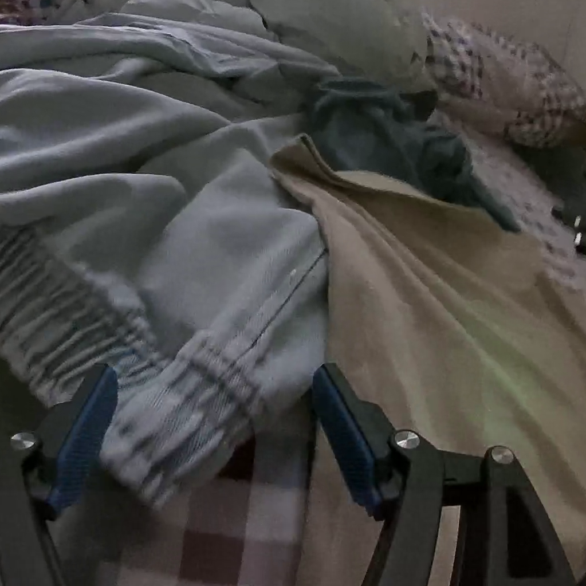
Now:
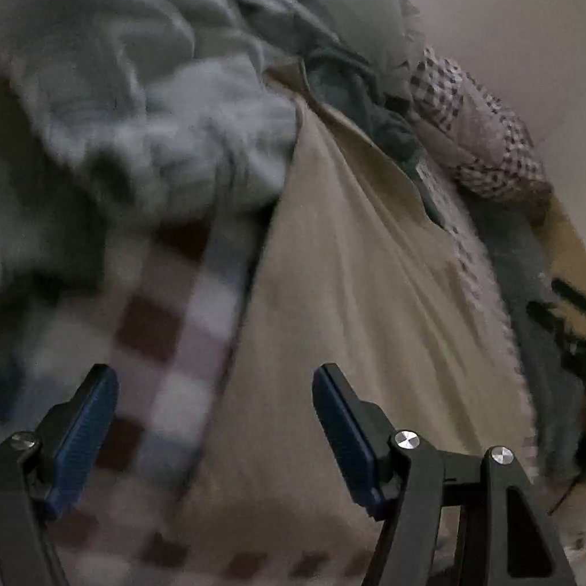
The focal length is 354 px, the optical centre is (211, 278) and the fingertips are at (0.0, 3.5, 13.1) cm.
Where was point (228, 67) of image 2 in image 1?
[228, 183]
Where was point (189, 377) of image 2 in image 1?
out of view
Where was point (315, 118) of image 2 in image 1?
[346, 208]
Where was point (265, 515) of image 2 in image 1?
out of view
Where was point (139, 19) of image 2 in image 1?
[89, 210]
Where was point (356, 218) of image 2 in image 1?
[419, 324]
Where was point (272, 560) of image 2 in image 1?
out of view
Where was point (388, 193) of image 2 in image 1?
[452, 229]
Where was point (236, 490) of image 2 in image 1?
out of view
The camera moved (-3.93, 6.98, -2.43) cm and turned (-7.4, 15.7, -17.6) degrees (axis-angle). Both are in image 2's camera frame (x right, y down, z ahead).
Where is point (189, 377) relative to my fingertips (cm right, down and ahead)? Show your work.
Same point in image 1: out of view, so can't triangulate
Estimated depth ≈ 14.3 cm
Right of the camera = (x - centre x) × depth / focal length = (189 - 211) × 14.3 / 354 = -0.9 cm
Down from the camera = (y - centre y) × depth / focal length = (377 - 278) × 14.3 / 354 = 4.0 cm
Offset = (right, down, depth) - fingertips = (-0.9, 4.0, 14.3) - (0.0, 3.5, 13.1) = (-0.9, 0.5, 1.2) cm
If I closed now, would that point be between the fingertips? maybe
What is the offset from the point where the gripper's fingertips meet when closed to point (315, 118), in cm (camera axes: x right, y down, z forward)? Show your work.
Same point in image 1: (346, 208)
Lens distortion: too large to triangulate
Estimated depth ≈ 22.4 cm
Right of the camera ≈ 7.4 cm
Down from the camera ≈ -11.3 cm
Offset = (right, down, depth) - fingertips = (7.4, -11.3, 22.4) - (0.0, 3.5, 13.1) = (7.4, -14.8, 9.3) cm
If I closed now, would that point be between the fingertips? no
